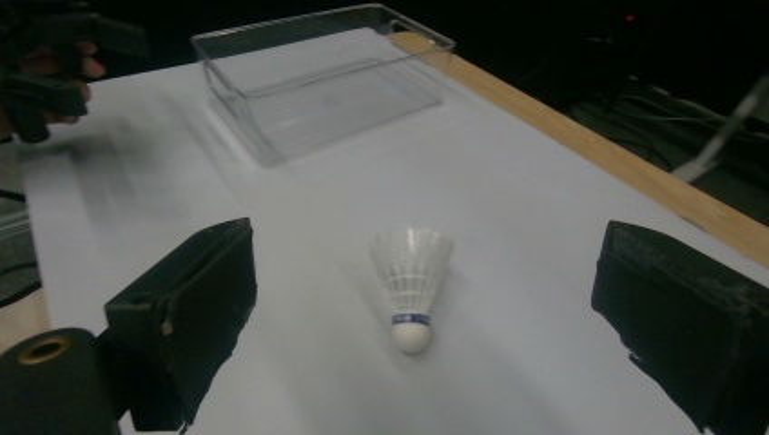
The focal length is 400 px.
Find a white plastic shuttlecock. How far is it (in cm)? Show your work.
Pixel: (412, 249)
Edges: (411, 229), (411, 352)
Span in the image = 352 - 229 = 123 px
Real span ≈ 8.1 cm
Depth = focal length · real span / span in the image = 400 · 8.1 / 123 = 26.3 cm
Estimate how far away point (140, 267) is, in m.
0.302
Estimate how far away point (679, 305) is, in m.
0.067
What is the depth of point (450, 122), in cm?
47.4
